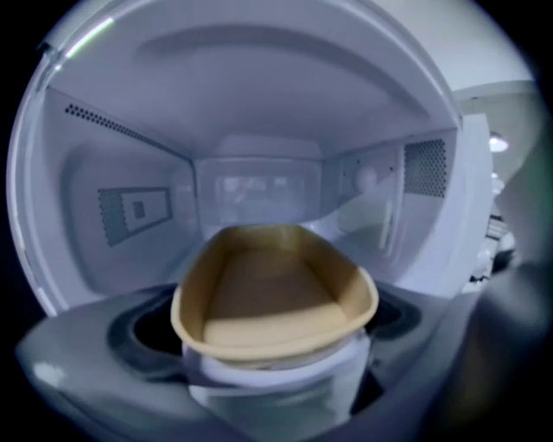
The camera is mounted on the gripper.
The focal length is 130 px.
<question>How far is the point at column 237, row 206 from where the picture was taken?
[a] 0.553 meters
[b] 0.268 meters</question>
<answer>[b] 0.268 meters</answer>
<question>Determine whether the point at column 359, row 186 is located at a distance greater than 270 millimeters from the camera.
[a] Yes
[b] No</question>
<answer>[b] No</answer>
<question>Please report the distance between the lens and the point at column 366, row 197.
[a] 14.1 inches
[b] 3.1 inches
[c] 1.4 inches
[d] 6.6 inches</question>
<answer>[d] 6.6 inches</answer>
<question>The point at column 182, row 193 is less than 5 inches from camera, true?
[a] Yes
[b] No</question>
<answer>[b] No</answer>
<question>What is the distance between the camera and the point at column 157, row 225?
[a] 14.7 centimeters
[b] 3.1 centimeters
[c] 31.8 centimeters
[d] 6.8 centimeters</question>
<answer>[a] 14.7 centimeters</answer>
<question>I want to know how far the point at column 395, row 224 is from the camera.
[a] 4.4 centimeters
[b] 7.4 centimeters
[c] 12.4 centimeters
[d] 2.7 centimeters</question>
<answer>[c] 12.4 centimeters</answer>
